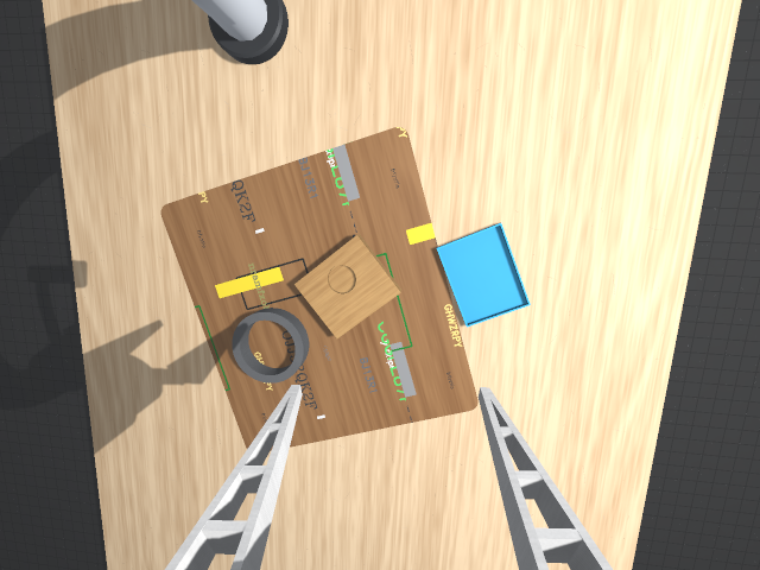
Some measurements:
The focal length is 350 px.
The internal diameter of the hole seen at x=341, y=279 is 3.6 centimetres.
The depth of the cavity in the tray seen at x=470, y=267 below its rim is 0.8 centimetres.
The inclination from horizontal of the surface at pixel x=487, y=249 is 0 degrees.
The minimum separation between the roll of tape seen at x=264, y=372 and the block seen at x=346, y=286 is 3.4 centimetres.
